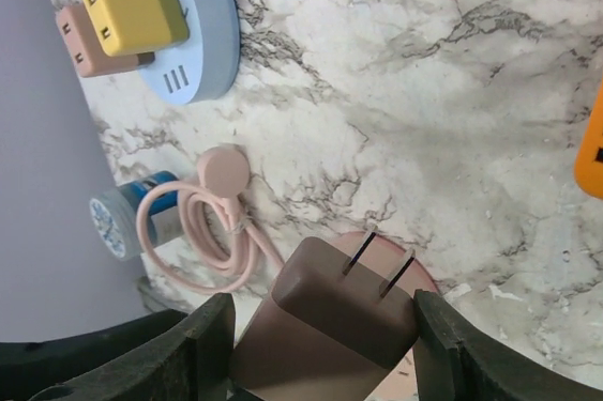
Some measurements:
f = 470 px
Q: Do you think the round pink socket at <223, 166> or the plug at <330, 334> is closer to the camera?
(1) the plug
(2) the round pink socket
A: 1
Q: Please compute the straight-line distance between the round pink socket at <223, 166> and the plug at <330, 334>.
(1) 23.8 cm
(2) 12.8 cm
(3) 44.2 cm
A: 1
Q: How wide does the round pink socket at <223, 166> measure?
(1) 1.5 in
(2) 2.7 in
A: 1
